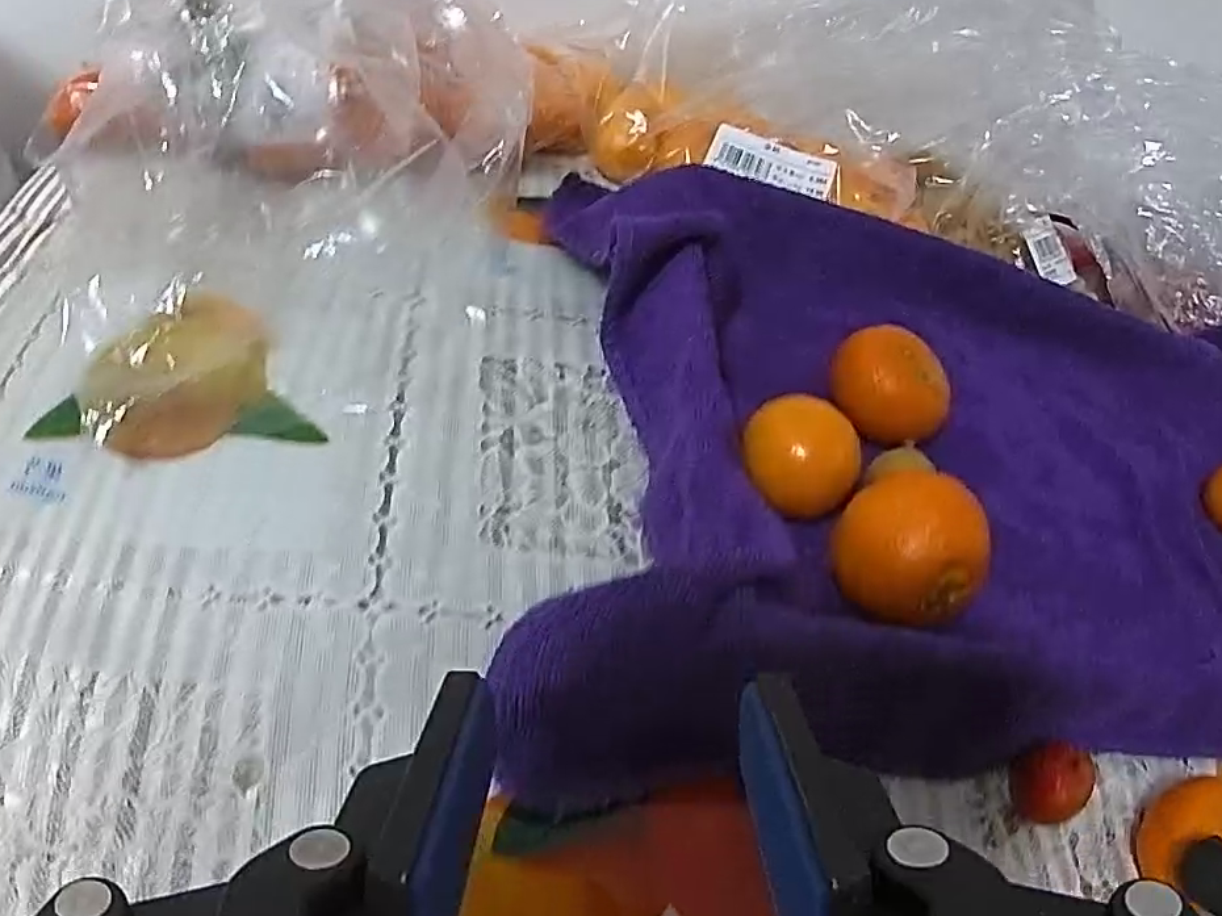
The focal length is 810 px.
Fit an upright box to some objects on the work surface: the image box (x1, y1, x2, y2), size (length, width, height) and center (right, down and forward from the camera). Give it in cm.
- small red fruit: [1010, 740, 1097, 824]; [2.1, 1.9, 1.9]; [11.3, 8.5, 17.7] cm

